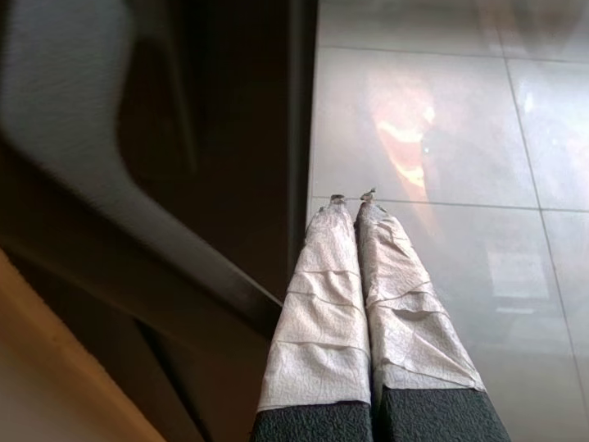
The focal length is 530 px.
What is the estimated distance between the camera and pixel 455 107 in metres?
1.640

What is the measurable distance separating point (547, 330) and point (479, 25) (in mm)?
1140

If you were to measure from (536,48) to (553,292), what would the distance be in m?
0.943

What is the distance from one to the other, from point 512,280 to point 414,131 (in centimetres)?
52.9

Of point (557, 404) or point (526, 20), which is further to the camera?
point (526, 20)

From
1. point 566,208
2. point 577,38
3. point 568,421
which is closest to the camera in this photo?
point 568,421

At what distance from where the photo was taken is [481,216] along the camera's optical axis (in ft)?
4.605

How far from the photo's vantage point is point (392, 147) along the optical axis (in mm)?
1541

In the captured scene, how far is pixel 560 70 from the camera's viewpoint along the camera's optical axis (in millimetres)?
1749

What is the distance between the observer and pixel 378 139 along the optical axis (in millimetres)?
1557

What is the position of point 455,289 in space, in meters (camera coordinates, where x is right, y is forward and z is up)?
(0.388, 1.275, -0.165)

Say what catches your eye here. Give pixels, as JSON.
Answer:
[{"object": "bar handle", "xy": [59, 111]}, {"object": "glass", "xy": [559, 193]}]

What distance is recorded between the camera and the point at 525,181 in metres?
1.476

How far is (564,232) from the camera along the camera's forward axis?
1.381 meters

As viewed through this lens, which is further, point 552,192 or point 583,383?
point 552,192

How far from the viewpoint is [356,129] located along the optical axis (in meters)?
1.583

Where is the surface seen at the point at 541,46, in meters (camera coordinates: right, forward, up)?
(0.839, 1.816, 0.590)

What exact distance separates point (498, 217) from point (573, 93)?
0.597 m
